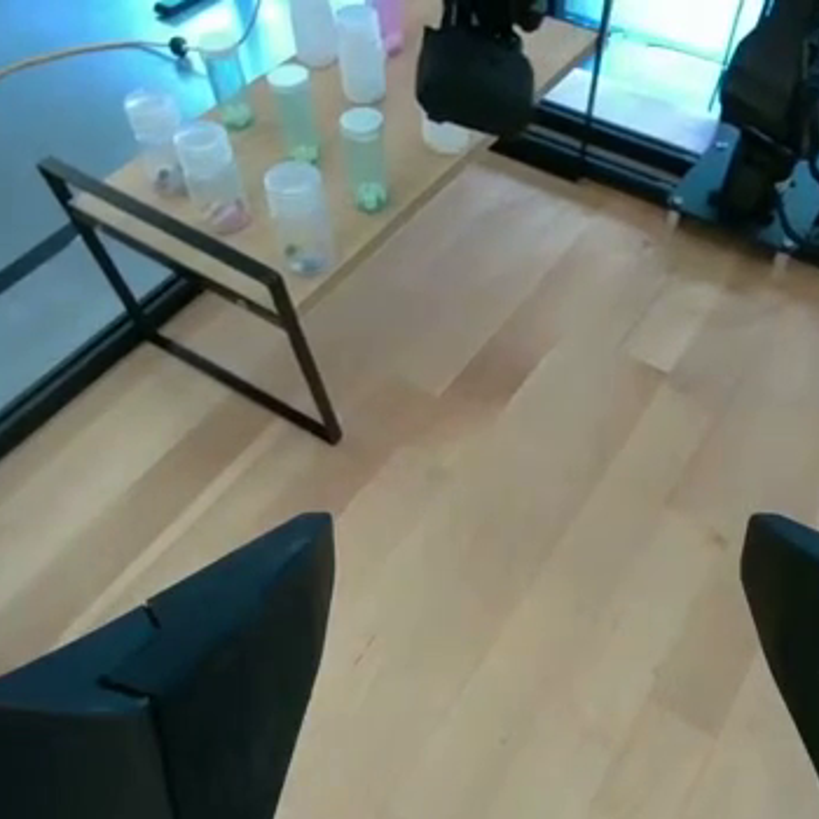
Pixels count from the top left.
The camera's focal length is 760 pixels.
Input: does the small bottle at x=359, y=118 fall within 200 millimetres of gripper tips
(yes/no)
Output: no
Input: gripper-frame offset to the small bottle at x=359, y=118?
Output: left by 78 millimetres / up by 76 millimetres / forward by 400 millimetres
